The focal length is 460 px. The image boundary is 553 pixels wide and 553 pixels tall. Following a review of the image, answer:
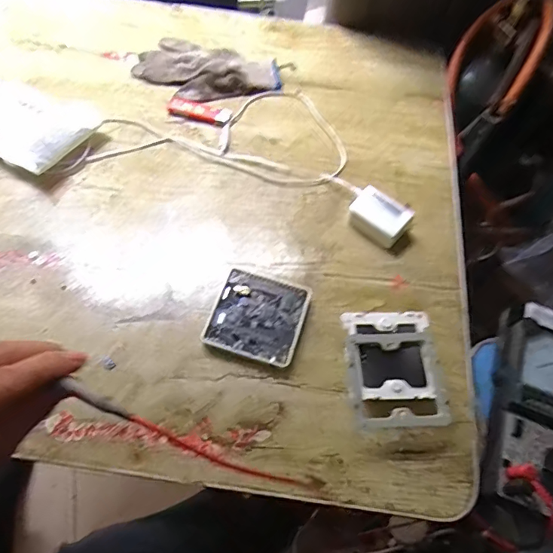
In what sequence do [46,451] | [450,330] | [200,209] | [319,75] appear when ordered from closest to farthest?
[46,451] < [450,330] < [200,209] < [319,75]

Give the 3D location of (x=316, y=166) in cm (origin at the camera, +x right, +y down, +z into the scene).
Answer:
(4.9, -13.7, 56.7)

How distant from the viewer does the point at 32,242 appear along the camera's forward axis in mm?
495

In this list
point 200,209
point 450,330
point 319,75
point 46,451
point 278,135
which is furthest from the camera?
point 319,75

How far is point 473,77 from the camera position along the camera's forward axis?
0.673 m

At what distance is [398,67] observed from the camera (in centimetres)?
67.9

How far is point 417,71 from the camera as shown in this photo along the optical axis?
67.3cm

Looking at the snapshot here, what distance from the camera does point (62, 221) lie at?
50.9 centimetres

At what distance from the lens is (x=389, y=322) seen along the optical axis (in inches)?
17.11

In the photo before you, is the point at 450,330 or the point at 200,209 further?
the point at 200,209

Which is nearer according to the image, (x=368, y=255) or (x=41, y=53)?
(x=368, y=255)

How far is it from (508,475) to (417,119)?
0.447 metres

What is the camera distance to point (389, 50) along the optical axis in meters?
0.700

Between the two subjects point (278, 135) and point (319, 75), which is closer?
point (278, 135)

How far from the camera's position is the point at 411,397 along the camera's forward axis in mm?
401

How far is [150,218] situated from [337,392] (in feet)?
0.917

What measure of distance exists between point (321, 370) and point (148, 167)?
1.056ft

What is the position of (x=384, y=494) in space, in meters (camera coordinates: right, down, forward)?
(0.091, 0.183, 0.385)

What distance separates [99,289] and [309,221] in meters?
0.238

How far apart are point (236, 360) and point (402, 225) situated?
226mm

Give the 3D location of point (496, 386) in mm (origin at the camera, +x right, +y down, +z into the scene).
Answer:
(208, 103, 432)

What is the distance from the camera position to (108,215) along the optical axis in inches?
20.41

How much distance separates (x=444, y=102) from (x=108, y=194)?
0.470m
